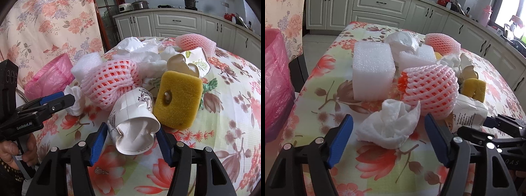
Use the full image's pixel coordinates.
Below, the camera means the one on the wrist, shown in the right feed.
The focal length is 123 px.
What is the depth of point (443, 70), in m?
0.15
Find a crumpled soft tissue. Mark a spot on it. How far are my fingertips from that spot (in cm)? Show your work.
Where the fingertips would meet: at (388, 116), depth ≈ 13.1 cm
Crumpled soft tissue: at (390, 123), depth ≈ 11.5 cm
Ahead = object depth − fingertip depth = 11.5 − 13.1 = -1.6 cm
Right of the fingertips ≈ 0.1 cm
Down from the fingertips ≈ 0.2 cm
Straight-line distance = √(ahead² + right² + down²) = √((-1.6)² + 0.1² + 0.2²) = 1.6 cm
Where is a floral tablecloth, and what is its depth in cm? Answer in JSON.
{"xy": [382, 171], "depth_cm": 11.7}
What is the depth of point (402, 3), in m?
1.35
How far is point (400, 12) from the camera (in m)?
1.44
